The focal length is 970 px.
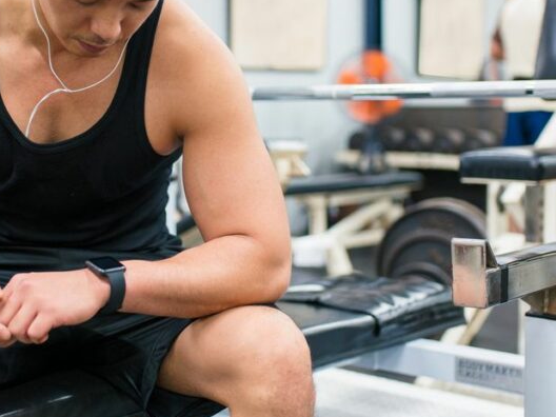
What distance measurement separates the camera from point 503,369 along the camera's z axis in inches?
79.4

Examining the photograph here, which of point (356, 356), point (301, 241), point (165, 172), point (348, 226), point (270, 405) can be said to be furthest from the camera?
point (348, 226)

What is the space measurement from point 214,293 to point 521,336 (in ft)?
6.94

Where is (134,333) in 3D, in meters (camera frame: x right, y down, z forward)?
(-0.21, 0.18, 1.43)

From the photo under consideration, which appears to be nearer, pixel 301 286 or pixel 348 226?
pixel 301 286

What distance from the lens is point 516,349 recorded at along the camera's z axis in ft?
11.2

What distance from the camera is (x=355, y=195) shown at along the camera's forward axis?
4.89m

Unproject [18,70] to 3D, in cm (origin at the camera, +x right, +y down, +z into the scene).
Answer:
(-38, -20, 137)

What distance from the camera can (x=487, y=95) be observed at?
72.2 inches

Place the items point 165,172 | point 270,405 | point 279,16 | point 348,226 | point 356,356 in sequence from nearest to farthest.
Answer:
point 270,405, point 165,172, point 356,356, point 348,226, point 279,16

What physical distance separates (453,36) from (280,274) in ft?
20.3

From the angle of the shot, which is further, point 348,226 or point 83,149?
point 348,226

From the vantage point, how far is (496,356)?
205cm

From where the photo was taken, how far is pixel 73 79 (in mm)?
1387

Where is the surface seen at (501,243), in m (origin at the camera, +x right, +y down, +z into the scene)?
(0.73, 0.11, 3.27)

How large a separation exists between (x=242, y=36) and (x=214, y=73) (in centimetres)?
462

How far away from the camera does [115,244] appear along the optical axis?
4.92 ft

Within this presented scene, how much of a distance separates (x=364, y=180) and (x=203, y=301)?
361 cm

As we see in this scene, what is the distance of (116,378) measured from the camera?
1.40m

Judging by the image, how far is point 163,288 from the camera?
1285 millimetres

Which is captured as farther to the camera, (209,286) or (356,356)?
(356,356)

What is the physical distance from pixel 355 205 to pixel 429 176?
71 cm

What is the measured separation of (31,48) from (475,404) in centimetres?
133
